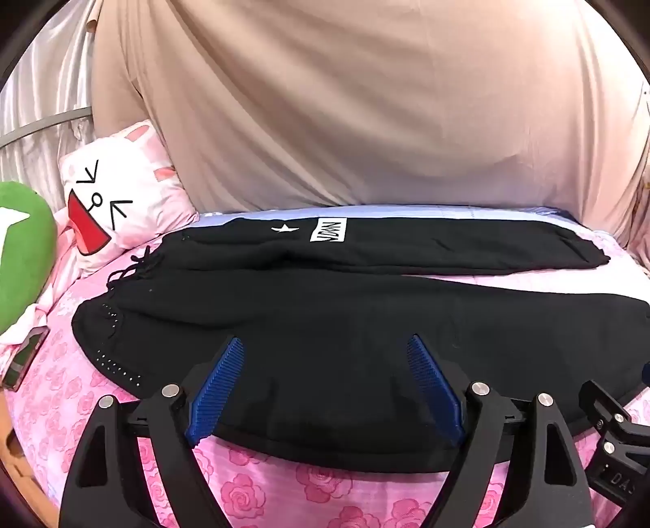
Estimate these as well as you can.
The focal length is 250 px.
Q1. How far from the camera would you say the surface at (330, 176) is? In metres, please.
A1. 0.509 metres.

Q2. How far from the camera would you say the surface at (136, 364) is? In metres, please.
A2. 0.205 metres.

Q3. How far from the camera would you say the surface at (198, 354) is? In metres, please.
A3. 0.220 metres.

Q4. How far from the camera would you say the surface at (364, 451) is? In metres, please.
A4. 0.137 metres.

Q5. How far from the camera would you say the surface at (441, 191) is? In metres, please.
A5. 0.469 metres.

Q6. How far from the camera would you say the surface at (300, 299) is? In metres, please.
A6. 0.278 metres.

